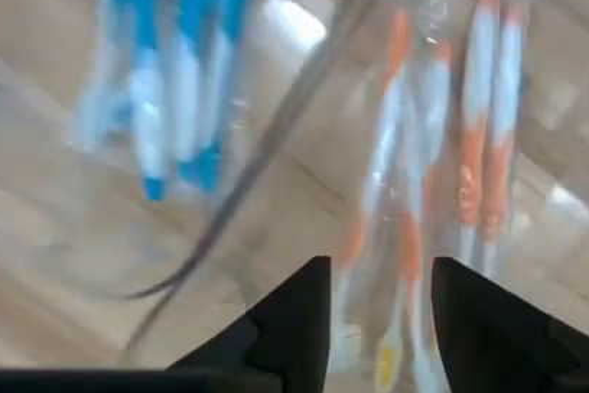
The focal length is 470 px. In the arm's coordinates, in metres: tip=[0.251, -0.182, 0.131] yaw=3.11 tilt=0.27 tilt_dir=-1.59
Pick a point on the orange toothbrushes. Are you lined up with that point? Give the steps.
Orange toothbrushes: pixel (412, 240)
Where the gripper would land: (358, 207)
Offset right in the picture ~ 0.030 m
Offset up in the picture ~ -0.018 m
Picture right, in the arm's axes = (cos(yaw), sin(yaw)) = (cos(3.11), sin(3.11)) = (-1.000, 0.032)
Picture up, in the arm's axes = (-sin(yaw), cos(yaw)) = (-0.032, -1.000)
Move = offset right * picture right + offset up * picture up = 0.030 * (-1.000, 0.032) + (-0.018) * (-0.032, -1.000) = (-0.029, 0.019) m
Goal = tip + move = (0.251, -0.182) + (-0.029, 0.019) = (0.222, -0.163) m
Distance to move = sqrt((-0.029)**2 + 0.019**2) = 0.035 m
Lined up (within 0.02 m)? 0.035 >= 0.02, so no
